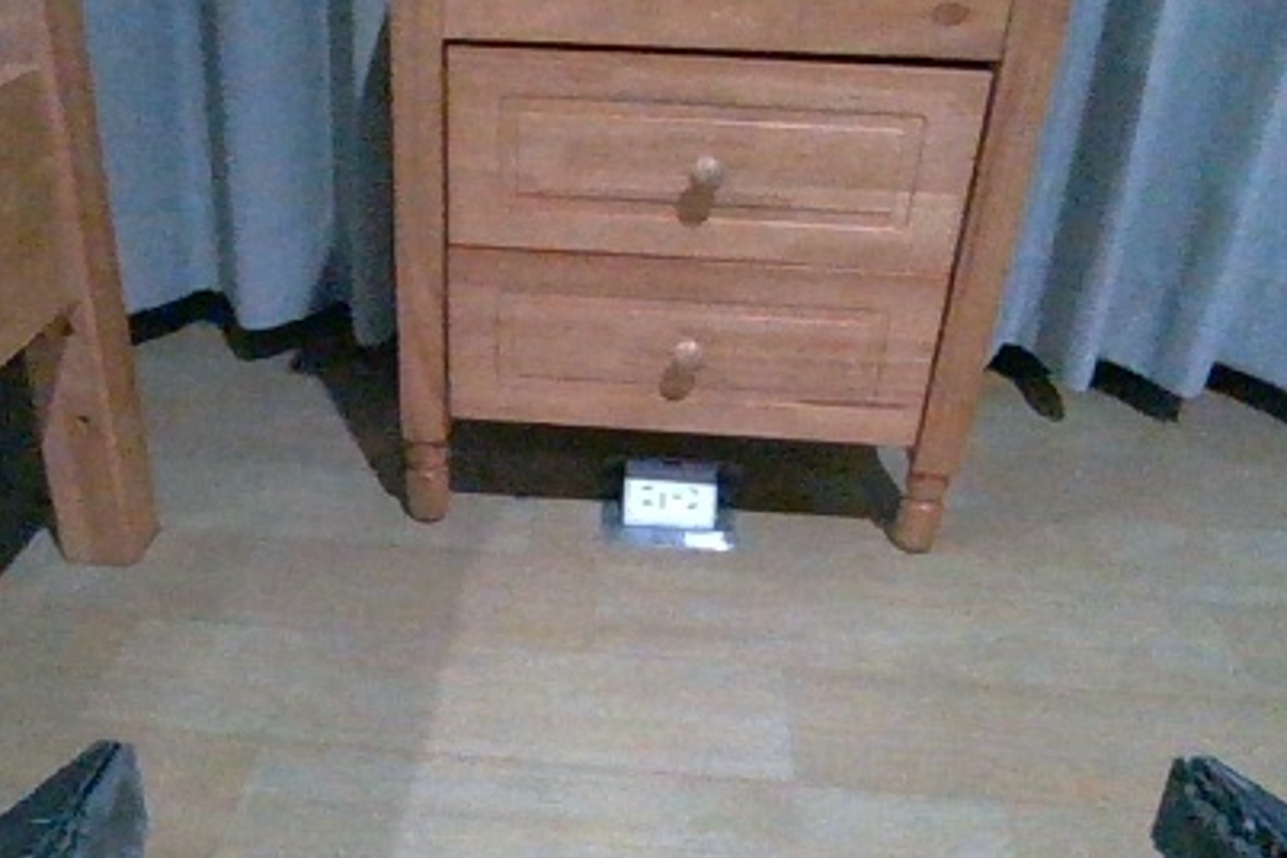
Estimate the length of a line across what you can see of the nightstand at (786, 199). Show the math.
Real span ≈ 43.8 cm
Edge pixels: (398, 176), (1018, 214)
Apparent span = √((1018 - 398)² + (214 - 176)²) = 621 px
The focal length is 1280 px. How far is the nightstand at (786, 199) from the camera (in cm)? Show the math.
Depth = focal length × real span / apparent span = 1280 × 43.8 / 621 = 90.3 cm
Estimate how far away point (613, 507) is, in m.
1.146
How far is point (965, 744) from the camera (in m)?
0.879
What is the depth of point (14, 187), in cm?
77.0
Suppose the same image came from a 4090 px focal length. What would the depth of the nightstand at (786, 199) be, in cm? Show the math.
Depth = focal length × real span / apparent span = 4090 × 43.8 / 621 = 288.5 cm
